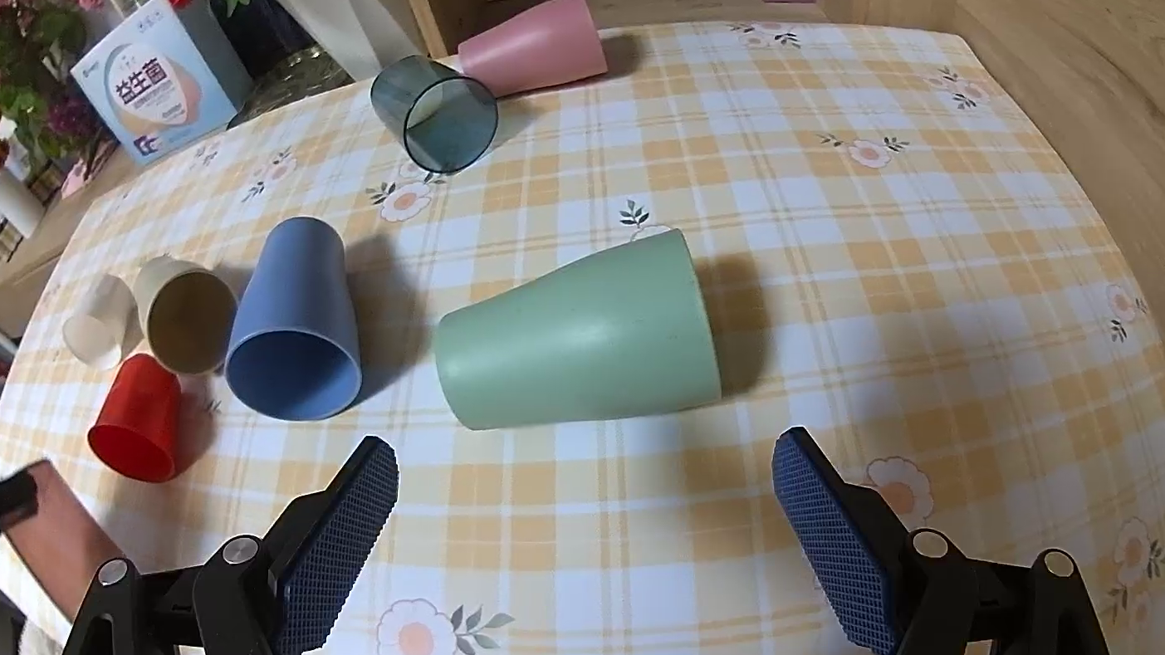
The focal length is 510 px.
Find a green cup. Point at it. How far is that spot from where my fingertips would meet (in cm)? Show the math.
Where the fingertips would meet: pixel (583, 448), depth ≈ 12.9 cm
Green cup: pixel (609, 334), depth ≈ 18.0 cm
Ahead = object depth - fingertip depth = 18.0 - 12.9 = 5.1 cm
Right of the fingertips ≈ 1.0 cm
Down from the fingertips ≈ -2.7 cm
Distance = √(ahead² + right² + down²) = √(5.1² + 1.0² + (-2.7)²) = 5.9 cm
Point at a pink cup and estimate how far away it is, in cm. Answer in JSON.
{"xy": [549, 42], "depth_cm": 34.5}
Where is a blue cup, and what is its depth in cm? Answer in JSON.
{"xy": [291, 364], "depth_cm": 25.6}
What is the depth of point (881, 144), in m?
0.300
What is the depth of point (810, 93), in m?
0.342
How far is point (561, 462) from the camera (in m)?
0.219
